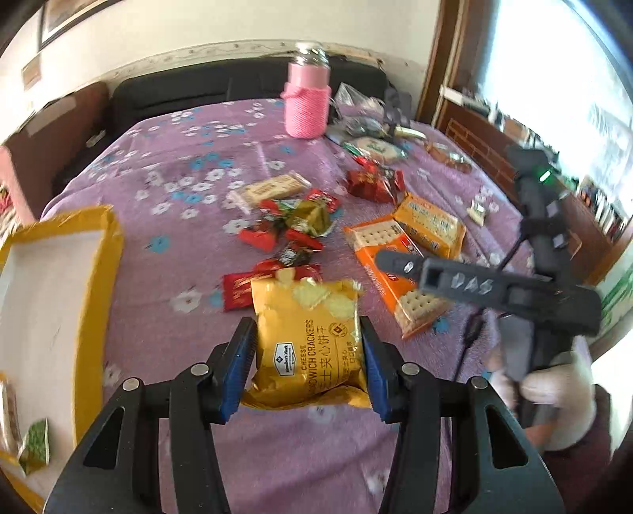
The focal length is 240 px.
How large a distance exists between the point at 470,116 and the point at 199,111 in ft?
3.44

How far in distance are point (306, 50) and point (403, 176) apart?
0.756 feet

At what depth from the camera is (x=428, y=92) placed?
3.261ft

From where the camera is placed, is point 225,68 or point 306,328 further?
point 225,68

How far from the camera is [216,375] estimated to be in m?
0.07

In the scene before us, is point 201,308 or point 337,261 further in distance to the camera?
point 337,261

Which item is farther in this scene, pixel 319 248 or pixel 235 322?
pixel 319 248

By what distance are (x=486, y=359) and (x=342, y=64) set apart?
54.33 inches

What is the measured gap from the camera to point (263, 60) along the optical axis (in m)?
0.91

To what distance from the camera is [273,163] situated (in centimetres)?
28.4

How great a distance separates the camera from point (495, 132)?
63.3cm

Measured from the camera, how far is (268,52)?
3.173 ft

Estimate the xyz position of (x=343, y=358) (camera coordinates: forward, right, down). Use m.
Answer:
(0.093, 0.016, 0.041)

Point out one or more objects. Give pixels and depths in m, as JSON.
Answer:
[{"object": "purple desk", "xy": [178, 277], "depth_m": 0.170}, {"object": "yellow cracker bag", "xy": [307, 340], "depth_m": 0.098}]

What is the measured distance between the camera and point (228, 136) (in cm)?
34.3

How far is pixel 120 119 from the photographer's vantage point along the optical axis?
86.1 cm

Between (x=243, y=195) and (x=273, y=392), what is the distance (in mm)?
193

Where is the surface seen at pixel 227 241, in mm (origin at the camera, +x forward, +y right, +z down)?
(199, -66, -14)
